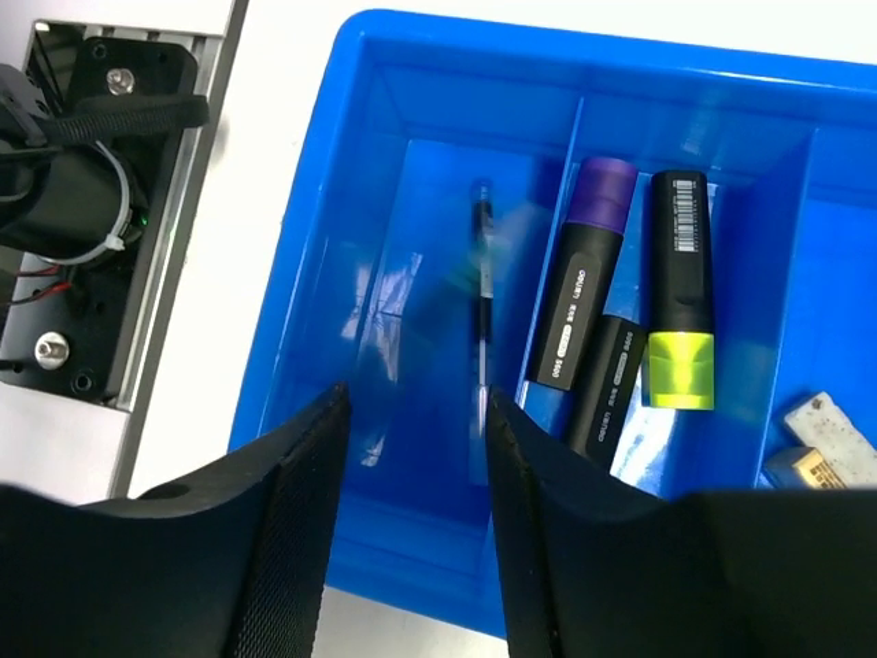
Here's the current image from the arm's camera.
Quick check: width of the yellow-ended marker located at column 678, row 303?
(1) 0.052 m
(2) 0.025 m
2
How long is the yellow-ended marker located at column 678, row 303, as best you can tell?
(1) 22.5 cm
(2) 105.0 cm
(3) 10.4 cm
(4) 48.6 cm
3
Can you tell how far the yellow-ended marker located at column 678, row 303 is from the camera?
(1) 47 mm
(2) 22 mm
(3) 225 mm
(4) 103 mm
3
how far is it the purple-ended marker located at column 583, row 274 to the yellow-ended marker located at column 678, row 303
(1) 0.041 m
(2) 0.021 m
1
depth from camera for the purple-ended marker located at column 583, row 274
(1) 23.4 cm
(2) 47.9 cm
1
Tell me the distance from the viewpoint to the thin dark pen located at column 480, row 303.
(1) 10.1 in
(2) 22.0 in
1
